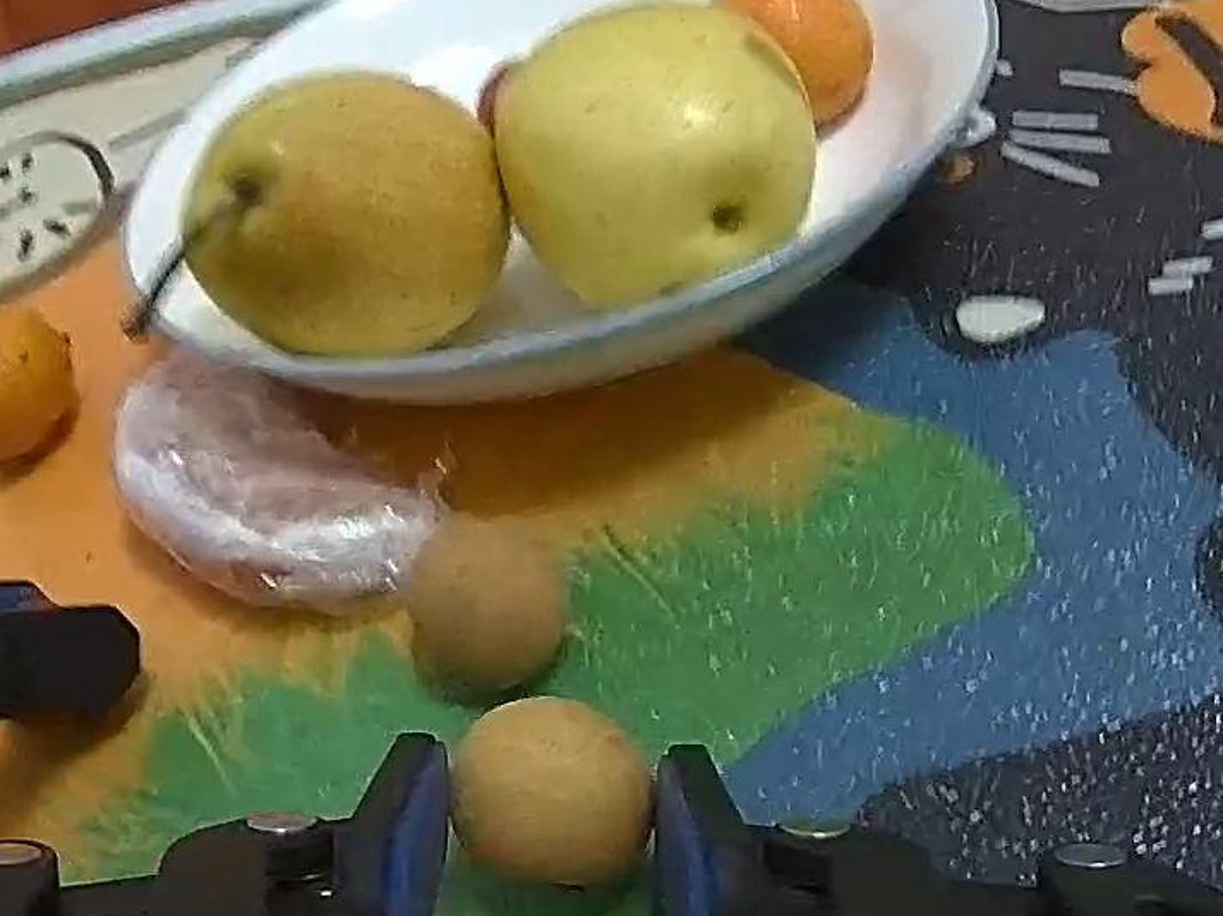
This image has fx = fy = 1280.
Suppose a coordinate system puts the tan round fruit located at (554, 795) at a higher x than the pear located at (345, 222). Toward which image side, right or left, does x increase?
Answer: right
If a ripple spread out evenly in all directions from the camera, which object would it pass second, the pear or the tan round fruit located at (554, 795)?
Answer: the pear
Taking horizontal pixel position as a number rising toward the right, does the tan round fruit located at (554, 795) score lower than the pear?
Answer: no
Under the convention that brightness falls off with distance from the lens in a depth image, which object shows up more dimly, the pear or the tan round fruit located at (554, 795)?
Answer: the pear
Sweeping your gaze up the frame from its lower edge, which would you notice first, the tan round fruit located at (554, 795) or the pear?
Answer: the tan round fruit
